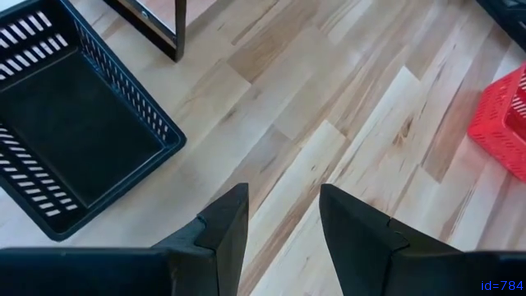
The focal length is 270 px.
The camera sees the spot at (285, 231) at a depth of 27.7 cm.
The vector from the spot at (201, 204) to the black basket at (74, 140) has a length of 12.6 cm.
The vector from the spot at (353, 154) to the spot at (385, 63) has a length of 13.6 cm.
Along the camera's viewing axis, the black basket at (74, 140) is 23.5 cm out.
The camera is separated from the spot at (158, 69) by 26.7 cm.
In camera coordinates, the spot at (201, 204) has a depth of 25.9 cm.
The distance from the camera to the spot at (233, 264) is 7.4 cm.
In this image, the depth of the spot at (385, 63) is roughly 35.0 cm.
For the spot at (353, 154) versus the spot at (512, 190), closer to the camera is the spot at (353, 154).
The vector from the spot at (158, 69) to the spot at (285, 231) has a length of 21.0 cm.
